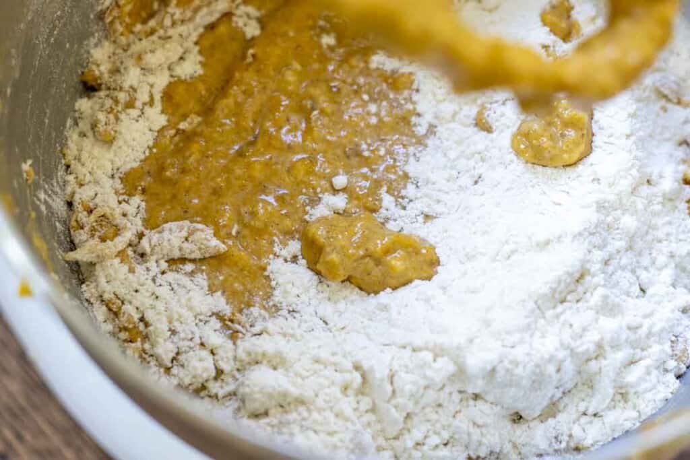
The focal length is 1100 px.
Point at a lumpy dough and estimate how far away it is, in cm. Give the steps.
Position in the image: (366, 252)
Endpoints: (302, 240), (436, 266)
Apparent span = √((436 - 302)² + (266 - 240)²) = 136 px
Real span ≈ 4.0 cm
Depth = focal length · real span / apparent span = 1100 · 4.0 / 136 = 32.4 cm
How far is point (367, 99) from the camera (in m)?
0.35
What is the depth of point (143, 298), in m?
0.31
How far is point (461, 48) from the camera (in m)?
0.30
